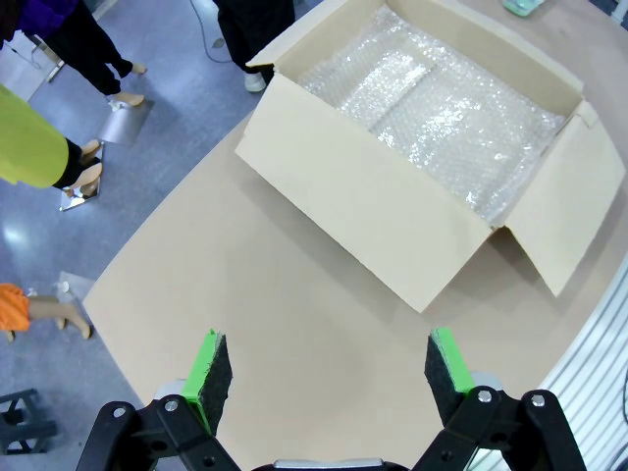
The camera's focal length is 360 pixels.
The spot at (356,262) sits 18.3 inches from the camera.
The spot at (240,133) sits 21.5 inches from the camera.
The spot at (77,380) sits 57.5 inches from the camera.
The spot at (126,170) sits 67.6 inches from the camera.
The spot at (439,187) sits 14.5 inches from the camera.
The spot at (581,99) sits 14.4 inches from the camera.
